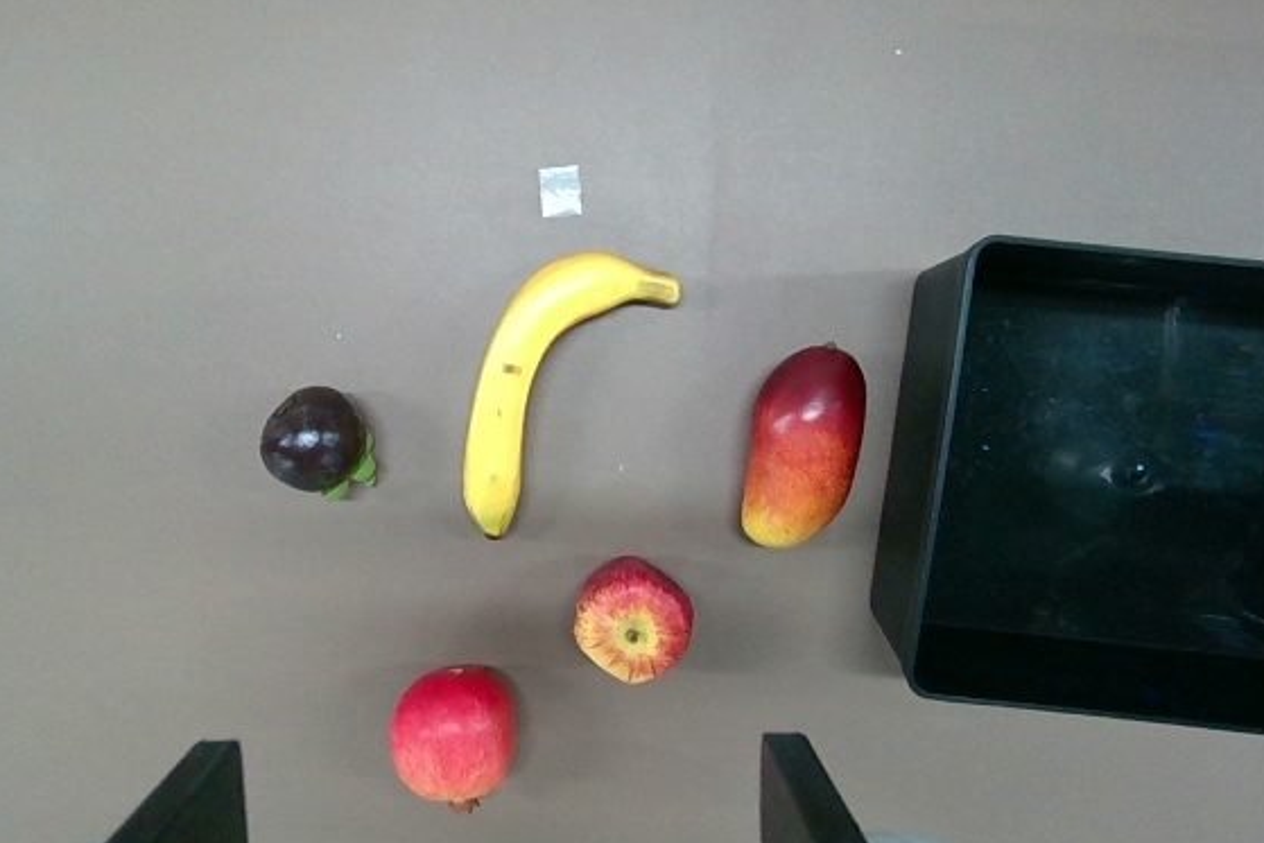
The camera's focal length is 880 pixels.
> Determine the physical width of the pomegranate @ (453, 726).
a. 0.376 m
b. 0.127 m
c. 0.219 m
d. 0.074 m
d. 0.074 m
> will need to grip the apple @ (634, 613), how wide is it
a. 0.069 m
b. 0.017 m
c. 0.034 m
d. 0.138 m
a. 0.069 m
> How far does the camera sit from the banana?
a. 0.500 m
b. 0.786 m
a. 0.500 m
